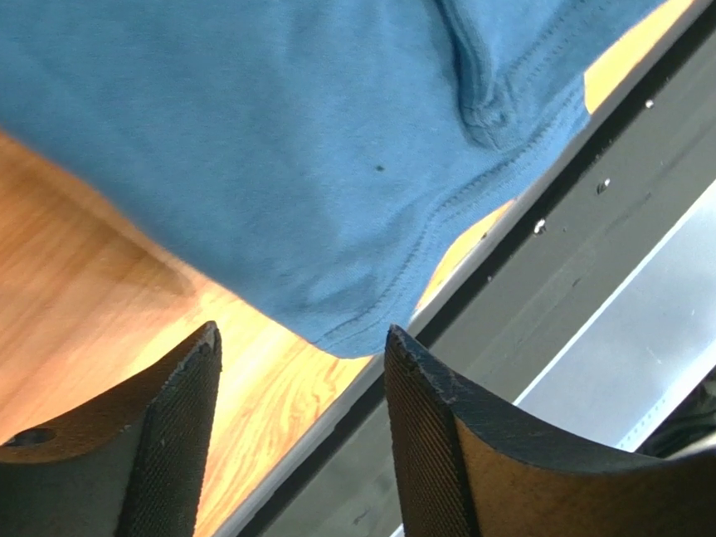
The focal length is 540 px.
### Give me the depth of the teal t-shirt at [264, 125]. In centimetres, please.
Approximately 13.1 cm

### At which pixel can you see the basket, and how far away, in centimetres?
Can't see any basket

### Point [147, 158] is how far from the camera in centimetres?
Approximately 11.7 cm

